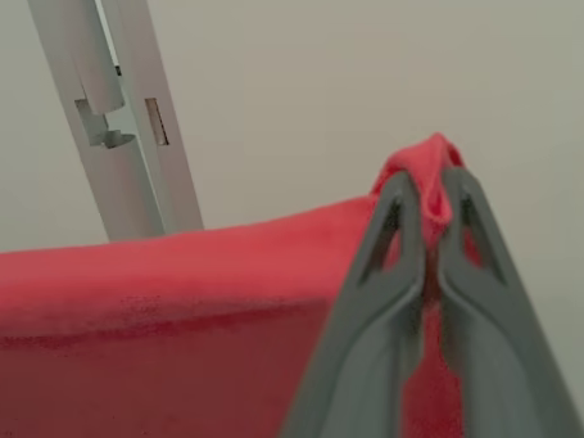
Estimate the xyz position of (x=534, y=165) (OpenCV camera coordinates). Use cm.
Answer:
(17.7, -3.8, 44.0)

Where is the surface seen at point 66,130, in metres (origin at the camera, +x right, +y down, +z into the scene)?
(-0.163, -0.067, 0.497)

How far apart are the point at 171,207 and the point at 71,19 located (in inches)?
5.96

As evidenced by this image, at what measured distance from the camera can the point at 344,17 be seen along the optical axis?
413 mm

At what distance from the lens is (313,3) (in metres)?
0.41

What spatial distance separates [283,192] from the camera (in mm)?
484

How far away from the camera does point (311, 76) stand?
437 millimetres

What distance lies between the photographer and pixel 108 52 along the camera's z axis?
46.2cm

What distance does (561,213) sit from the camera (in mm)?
455

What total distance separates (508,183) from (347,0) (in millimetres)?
178

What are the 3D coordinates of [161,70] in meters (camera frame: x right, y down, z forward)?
(-0.089, -0.104, 0.453)

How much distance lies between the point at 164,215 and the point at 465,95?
0.804 ft

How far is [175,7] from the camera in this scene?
1.411 feet

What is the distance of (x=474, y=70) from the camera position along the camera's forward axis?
414 millimetres

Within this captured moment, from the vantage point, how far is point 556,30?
0.39 meters

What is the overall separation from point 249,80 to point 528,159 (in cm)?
20.8
